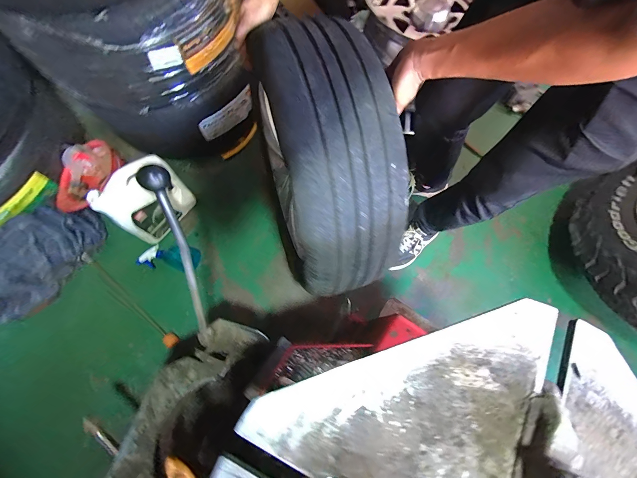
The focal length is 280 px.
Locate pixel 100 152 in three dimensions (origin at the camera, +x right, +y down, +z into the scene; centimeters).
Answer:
(-77.5, -30.6, 100.7)

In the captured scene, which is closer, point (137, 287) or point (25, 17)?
point (25, 17)

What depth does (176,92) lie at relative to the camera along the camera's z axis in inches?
32.42

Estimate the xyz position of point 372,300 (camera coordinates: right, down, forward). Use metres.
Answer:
(0.179, 0.204, 0.941)

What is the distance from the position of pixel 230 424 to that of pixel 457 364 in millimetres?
777

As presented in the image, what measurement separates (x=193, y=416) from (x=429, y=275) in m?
0.868

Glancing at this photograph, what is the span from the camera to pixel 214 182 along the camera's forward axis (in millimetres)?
1076

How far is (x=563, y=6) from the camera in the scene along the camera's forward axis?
32.8 cm

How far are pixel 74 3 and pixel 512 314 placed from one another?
3.148ft

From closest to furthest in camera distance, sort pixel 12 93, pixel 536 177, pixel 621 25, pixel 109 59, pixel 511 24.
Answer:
1. pixel 621 25
2. pixel 511 24
3. pixel 536 177
4. pixel 109 59
5. pixel 12 93

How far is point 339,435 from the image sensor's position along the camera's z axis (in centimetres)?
32.6

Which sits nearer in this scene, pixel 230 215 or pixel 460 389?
pixel 460 389

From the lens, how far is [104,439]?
1.882 ft

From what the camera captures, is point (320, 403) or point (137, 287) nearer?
point (320, 403)

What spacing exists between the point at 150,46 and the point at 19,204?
0.638m

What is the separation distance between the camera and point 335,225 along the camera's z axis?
0.493m

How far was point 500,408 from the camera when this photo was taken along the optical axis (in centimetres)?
33.8

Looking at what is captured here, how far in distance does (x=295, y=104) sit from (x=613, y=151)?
47.4 centimetres

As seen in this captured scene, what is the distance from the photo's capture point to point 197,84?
844mm

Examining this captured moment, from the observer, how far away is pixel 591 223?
901mm

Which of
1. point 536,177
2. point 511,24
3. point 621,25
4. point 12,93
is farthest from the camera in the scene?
point 12,93

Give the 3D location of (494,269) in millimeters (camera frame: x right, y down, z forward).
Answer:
(640, 110, 1031)

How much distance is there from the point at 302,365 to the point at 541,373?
36.2 centimetres
